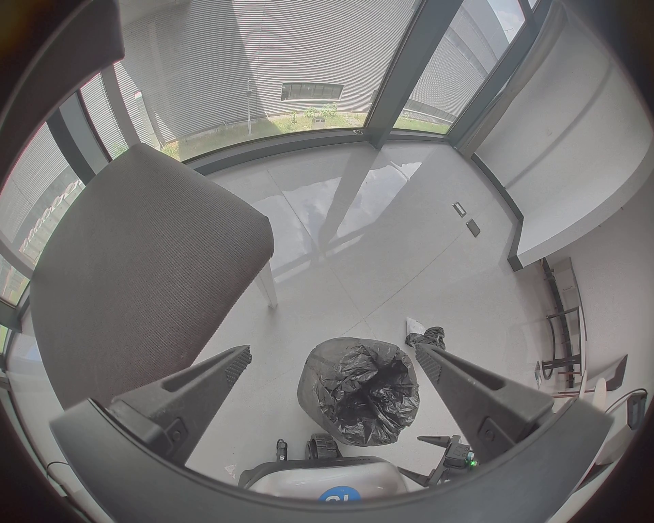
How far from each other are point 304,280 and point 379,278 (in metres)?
0.300

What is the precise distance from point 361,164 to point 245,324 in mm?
1000

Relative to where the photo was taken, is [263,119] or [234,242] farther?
[263,119]

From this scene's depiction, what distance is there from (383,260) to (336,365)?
516 millimetres

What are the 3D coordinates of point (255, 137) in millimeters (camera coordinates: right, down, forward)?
(-350, -626, 733)

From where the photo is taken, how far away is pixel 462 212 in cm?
106.7

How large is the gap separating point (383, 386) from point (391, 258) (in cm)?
52.0

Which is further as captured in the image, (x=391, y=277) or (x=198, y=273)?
(x=391, y=277)

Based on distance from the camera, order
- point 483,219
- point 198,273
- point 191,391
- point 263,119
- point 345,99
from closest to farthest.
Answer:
point 191,391 → point 198,273 → point 263,119 → point 345,99 → point 483,219

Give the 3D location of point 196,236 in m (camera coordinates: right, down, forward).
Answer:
(-0.122, -0.024, 0.143)

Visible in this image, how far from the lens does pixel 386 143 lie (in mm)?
1142

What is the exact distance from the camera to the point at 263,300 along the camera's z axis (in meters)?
0.553

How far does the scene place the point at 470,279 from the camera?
830 mm

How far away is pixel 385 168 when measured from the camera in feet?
3.275

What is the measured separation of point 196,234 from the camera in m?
0.143

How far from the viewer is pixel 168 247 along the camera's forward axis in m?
0.132

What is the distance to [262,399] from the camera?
0.433 metres

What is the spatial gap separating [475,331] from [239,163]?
145.0 cm

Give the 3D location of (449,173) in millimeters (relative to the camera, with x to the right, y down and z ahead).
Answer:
(1096, -783, 1265)

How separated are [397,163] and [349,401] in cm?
130.6

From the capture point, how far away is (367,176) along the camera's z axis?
3.007 feet

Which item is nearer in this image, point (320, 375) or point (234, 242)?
point (234, 242)

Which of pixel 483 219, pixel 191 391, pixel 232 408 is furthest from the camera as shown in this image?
pixel 483 219
